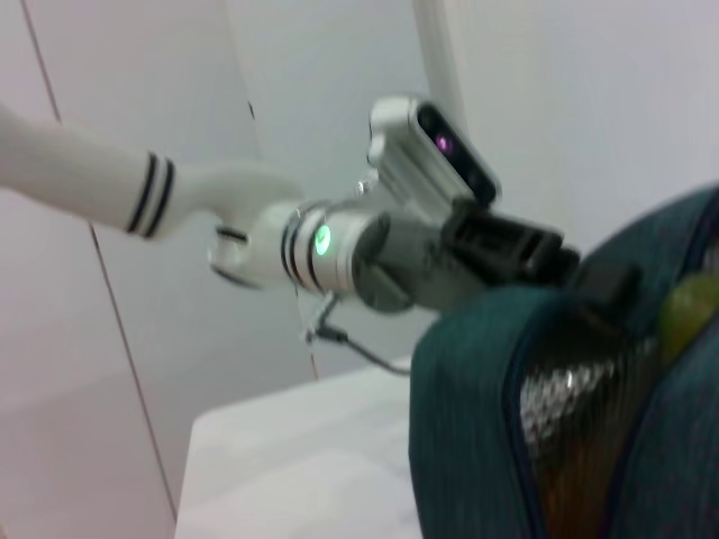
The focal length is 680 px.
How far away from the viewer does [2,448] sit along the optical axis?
1444 millimetres

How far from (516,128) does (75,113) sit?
921mm

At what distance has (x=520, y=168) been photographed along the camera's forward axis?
1.154m

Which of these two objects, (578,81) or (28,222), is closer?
(578,81)

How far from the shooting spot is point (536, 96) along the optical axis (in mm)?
1024

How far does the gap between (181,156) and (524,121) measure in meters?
0.764

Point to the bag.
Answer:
(494, 372)

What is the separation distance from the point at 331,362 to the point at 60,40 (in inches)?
35.39

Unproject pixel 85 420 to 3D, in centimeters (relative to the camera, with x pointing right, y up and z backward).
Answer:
(-60.5, -32.1, -147.7)

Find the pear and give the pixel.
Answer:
[691,309]

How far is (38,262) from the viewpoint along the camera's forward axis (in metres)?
1.433

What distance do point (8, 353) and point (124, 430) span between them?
288mm

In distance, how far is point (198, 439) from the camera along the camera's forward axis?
644 mm

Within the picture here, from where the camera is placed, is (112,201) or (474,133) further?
(474,133)

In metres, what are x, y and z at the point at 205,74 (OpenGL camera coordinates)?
(-0.347, 0.422, -1.467)

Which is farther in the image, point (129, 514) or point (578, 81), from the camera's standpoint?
point (129, 514)

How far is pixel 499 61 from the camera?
113.4 centimetres

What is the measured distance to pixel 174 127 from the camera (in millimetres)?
1476

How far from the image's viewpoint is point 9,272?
1422 millimetres
